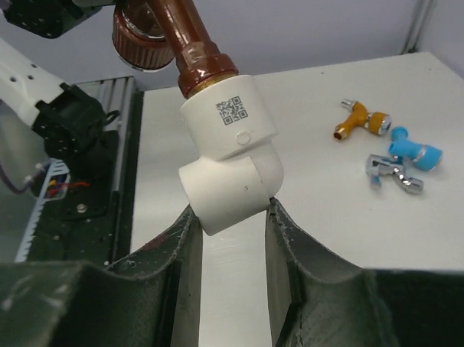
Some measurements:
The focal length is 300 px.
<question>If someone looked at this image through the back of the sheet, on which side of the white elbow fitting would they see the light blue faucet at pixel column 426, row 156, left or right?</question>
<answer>left</answer>
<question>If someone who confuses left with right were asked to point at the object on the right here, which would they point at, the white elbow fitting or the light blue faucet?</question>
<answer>the white elbow fitting</answer>
